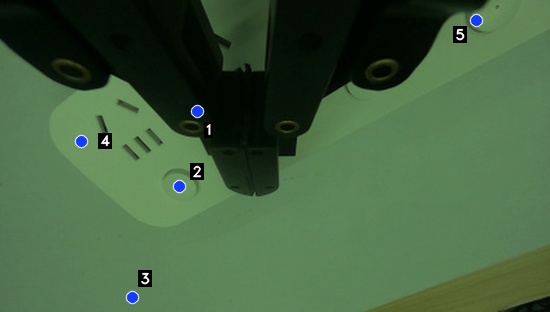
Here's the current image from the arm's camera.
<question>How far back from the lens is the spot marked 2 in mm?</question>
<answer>about 121mm</answer>
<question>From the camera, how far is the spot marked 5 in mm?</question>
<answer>about 89mm</answer>
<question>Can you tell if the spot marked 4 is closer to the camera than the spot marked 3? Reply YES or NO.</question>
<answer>YES</answer>
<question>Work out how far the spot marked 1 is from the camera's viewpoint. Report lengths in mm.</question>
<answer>about 67mm</answer>
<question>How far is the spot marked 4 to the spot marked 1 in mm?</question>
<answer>about 73mm</answer>
